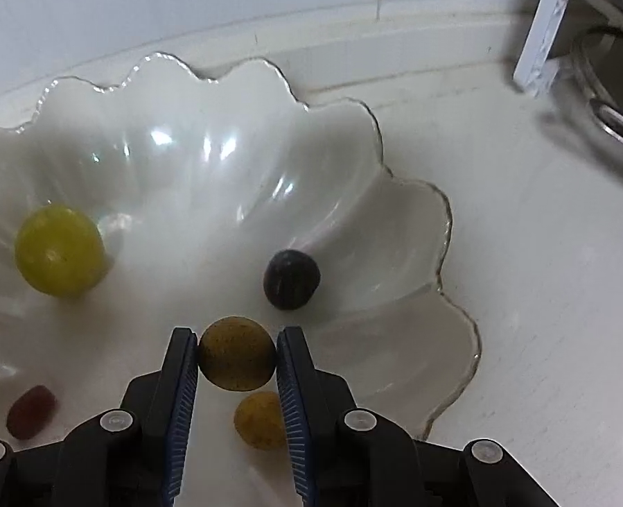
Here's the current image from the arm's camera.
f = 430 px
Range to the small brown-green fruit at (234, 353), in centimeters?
11.5 cm
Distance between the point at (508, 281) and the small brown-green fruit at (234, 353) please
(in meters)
0.186 m
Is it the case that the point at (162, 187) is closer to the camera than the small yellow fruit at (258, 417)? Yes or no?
No
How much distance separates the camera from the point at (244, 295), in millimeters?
217 mm
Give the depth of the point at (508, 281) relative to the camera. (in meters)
0.238 m
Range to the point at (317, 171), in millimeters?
215 mm
